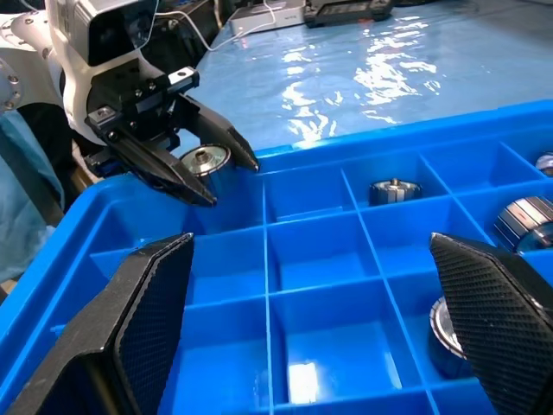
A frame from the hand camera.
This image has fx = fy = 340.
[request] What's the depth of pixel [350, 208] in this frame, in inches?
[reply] Around 8.5 inches
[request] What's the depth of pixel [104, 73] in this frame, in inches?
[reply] Around 8.1 inches
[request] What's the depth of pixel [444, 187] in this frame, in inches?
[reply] Around 7.8 inches
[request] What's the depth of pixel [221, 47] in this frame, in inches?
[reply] Around 31.4 inches
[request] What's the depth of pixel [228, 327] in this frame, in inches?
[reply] Around 6.7 inches
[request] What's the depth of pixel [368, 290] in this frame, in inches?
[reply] Around 6.2 inches
